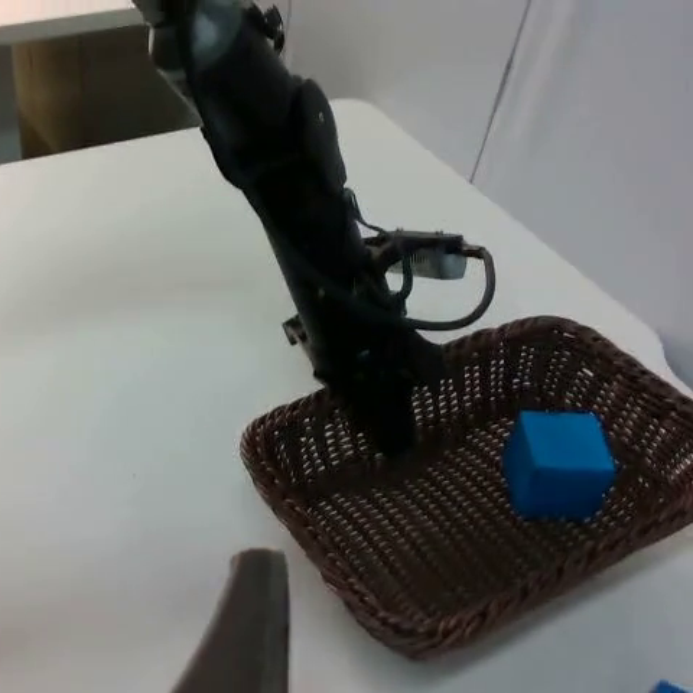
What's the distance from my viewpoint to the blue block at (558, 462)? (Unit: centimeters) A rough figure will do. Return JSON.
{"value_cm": 58}
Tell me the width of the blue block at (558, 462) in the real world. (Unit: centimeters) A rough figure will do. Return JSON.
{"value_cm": 8}
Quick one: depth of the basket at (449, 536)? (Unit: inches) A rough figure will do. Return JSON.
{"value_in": 24}
